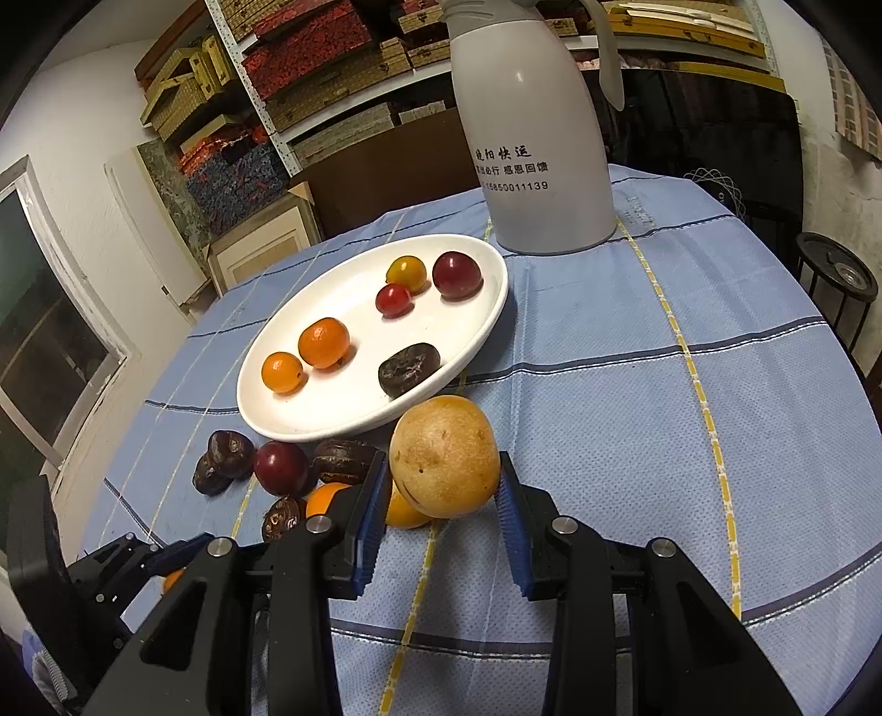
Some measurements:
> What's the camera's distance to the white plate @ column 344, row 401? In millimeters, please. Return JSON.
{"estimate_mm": 247}
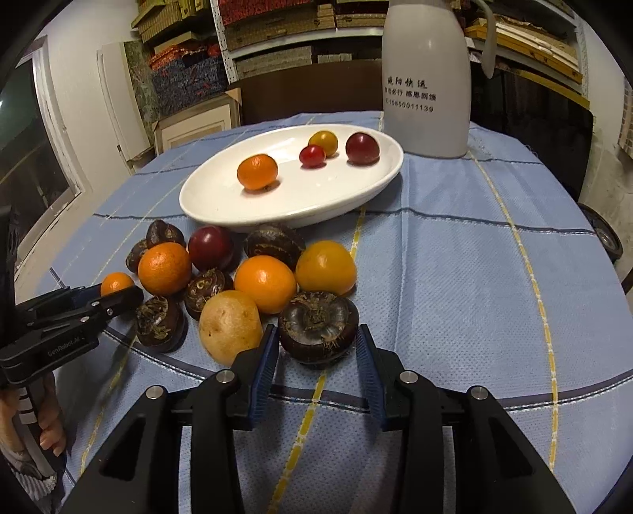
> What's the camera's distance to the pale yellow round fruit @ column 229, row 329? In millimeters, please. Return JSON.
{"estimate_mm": 113}
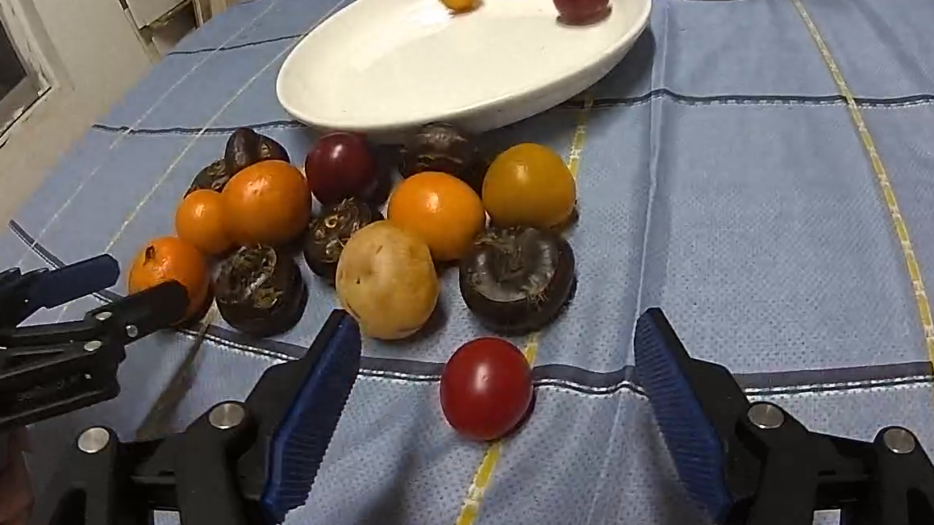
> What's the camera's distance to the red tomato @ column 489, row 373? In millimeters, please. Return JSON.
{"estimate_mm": 139}
